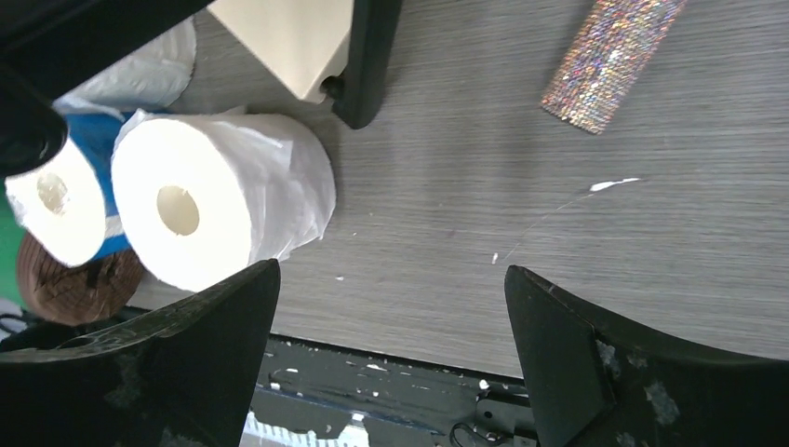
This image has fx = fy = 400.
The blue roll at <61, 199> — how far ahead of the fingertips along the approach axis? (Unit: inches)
about 4.5 in
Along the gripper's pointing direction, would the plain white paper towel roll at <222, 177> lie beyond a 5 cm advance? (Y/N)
Y
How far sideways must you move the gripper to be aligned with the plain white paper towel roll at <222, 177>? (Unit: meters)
0.096 m left
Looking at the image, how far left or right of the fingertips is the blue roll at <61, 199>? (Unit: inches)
9.4 in left
